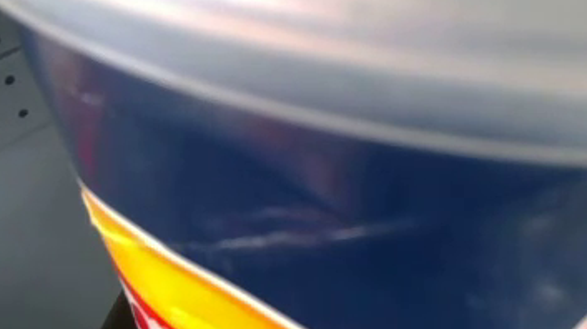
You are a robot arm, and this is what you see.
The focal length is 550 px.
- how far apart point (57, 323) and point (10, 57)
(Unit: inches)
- 5.2 in.
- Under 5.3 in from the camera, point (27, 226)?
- No.
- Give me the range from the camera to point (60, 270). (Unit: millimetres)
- 245 mm.
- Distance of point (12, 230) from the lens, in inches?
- 10.0 in.
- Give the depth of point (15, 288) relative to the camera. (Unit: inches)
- 9.2 in.
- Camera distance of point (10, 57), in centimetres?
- 26.4 cm.
